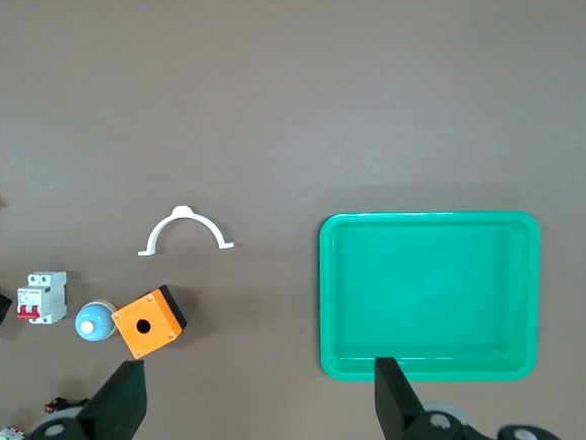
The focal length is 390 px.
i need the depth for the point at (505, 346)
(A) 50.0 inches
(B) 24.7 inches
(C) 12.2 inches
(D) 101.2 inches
B
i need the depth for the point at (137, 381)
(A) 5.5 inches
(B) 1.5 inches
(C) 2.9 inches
A
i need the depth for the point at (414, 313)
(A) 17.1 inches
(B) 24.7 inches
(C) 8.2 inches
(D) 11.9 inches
B
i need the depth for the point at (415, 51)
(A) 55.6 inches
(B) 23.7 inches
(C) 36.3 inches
B
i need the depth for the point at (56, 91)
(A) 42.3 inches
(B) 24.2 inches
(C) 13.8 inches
B
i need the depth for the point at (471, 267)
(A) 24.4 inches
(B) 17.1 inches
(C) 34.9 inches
A
